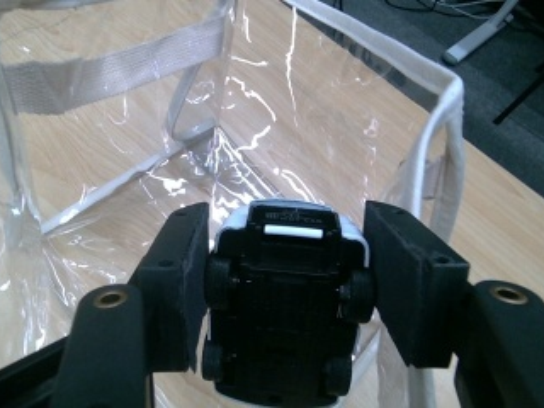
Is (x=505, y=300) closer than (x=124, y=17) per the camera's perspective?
Yes

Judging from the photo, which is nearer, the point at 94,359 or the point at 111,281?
the point at 94,359

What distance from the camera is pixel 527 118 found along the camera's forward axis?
141.8 cm

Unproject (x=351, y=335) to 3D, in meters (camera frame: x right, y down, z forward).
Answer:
(0.020, 0.033, 0.093)

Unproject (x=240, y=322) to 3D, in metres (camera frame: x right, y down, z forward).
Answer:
(-0.008, 0.030, 0.092)

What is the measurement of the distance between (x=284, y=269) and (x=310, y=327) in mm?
16

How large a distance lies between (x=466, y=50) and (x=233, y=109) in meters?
1.470

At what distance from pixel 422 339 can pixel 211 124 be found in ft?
0.999

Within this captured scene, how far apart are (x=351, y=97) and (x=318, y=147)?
8.3 centimetres

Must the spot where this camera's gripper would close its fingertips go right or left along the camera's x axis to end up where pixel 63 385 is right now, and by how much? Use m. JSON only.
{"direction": "left", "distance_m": 0.031}

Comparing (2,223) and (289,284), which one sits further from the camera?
(2,223)

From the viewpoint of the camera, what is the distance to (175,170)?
32.8 centimetres

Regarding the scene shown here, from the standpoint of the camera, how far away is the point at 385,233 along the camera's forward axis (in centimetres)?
8.9

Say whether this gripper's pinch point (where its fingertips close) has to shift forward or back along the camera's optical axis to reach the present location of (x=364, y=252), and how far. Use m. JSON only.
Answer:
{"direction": "back", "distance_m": 0.019}

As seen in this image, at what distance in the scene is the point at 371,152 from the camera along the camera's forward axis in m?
0.379

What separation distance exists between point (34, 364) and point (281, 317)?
0.053m

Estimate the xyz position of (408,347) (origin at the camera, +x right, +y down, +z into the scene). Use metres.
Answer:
(0.028, 0.029, 0.076)

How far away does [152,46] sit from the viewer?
234mm

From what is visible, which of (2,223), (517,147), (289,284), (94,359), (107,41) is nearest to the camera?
(94,359)

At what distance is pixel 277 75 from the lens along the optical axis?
1.323 ft

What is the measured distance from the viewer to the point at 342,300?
90 mm

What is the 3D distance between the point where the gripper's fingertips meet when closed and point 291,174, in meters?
0.239

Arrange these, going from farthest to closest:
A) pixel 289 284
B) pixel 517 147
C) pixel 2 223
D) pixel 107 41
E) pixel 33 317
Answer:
1. pixel 517 147
2. pixel 107 41
3. pixel 2 223
4. pixel 33 317
5. pixel 289 284

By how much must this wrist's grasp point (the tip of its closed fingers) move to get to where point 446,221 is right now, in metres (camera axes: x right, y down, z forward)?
(0.084, 0.003, 0.078)

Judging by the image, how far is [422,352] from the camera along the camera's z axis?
0.074 metres

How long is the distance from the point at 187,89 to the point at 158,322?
250 mm

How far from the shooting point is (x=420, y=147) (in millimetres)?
112
